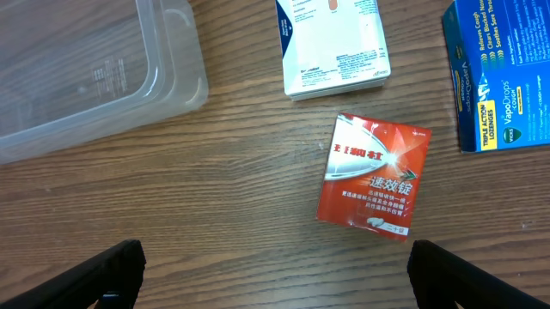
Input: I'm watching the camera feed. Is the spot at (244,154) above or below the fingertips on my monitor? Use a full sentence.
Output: The spot at (244,154) appears above the fingertips in the picture.
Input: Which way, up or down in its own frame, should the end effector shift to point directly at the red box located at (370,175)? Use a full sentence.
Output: To aim directly at the red box located at (370,175), the end effector must shift, in its own frame, down.
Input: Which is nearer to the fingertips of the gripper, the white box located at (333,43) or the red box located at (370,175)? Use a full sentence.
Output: Measured against the white box located at (333,43) and the red box located at (370,175), the gripper tips sit closer to the red box.
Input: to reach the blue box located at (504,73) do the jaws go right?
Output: Yes.
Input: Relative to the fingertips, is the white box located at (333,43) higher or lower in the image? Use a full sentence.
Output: In the image, the white box located at (333,43) appears higher than the fingertips.
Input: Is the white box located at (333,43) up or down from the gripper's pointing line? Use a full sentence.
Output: For pointing at the white box located at (333,43), the required vertical shift in the gripper frame is up.
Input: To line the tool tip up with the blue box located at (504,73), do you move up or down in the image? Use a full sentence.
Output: In my own camera frame, to point at the blue box located at (504,73) I have to go up.
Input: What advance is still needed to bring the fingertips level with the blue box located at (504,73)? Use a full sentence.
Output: For the fingertips to be even with the blue box located at (504,73), the arm must advance 12 cm.
